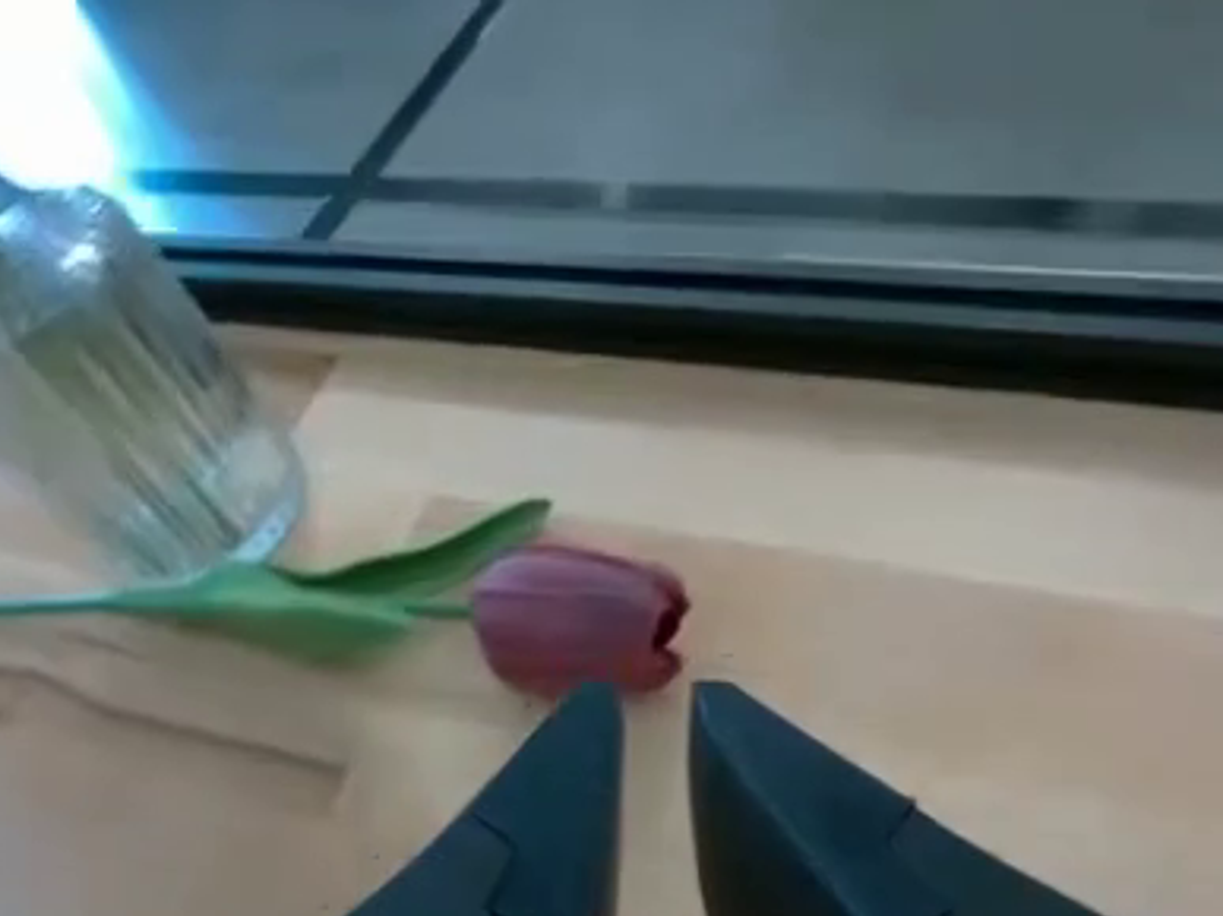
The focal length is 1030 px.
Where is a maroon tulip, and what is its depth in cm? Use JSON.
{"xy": [576, 611], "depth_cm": 19.9}
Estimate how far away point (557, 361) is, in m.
0.284
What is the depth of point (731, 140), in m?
1.651
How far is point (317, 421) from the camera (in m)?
0.296
